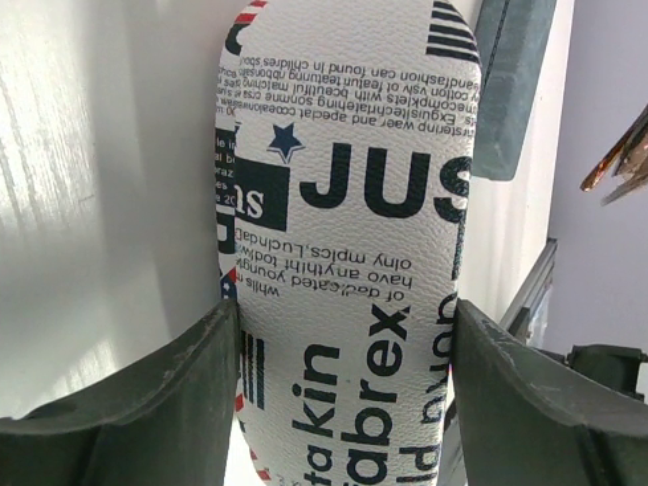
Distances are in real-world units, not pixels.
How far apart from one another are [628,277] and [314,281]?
79.3 cm

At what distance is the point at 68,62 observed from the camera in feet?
0.393

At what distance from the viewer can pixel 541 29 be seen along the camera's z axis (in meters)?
0.346

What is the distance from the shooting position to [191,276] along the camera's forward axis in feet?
0.536

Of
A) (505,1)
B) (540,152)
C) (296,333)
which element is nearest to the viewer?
(296,333)

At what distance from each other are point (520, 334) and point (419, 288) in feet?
1.769

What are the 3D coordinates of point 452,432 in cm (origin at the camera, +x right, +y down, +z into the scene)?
(11.6, 17.2, 46.3)

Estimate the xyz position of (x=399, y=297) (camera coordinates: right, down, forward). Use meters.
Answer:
(0.019, 0.014, 0.133)

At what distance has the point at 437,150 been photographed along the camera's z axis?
0.404 feet

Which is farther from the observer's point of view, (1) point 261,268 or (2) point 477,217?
(2) point 477,217

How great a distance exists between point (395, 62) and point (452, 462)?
0.442 meters

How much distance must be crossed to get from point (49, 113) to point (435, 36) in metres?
0.089

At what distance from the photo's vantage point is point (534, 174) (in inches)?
23.23

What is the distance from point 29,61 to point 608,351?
1.851 ft

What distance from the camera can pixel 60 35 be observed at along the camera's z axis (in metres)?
0.117

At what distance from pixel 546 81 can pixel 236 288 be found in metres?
0.524

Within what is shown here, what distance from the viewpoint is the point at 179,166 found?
0.152 m

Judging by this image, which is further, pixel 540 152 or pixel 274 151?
pixel 540 152

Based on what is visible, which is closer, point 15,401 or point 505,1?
point 15,401

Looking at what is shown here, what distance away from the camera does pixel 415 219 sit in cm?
12.7

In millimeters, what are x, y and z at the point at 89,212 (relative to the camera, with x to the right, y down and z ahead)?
(-58, -8, 131)

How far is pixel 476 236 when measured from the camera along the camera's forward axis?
0.431 meters

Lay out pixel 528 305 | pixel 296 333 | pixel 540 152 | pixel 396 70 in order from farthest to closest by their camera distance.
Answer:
1. pixel 528 305
2. pixel 540 152
3. pixel 296 333
4. pixel 396 70
